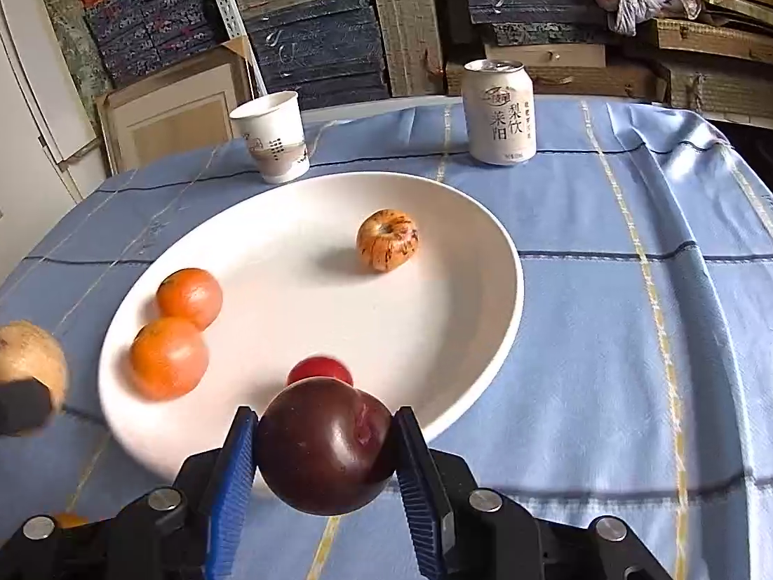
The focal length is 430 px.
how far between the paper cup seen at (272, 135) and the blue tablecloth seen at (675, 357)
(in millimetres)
Around 384mm.
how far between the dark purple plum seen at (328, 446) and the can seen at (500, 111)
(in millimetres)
Around 324mm.
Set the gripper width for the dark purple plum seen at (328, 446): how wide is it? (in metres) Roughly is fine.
Probably around 0.04m.
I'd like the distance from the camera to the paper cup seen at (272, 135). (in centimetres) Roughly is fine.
Roughly 40cm from the viewpoint.
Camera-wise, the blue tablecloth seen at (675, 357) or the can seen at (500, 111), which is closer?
That's the blue tablecloth.
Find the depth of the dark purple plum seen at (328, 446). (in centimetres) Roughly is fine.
Around 10cm.
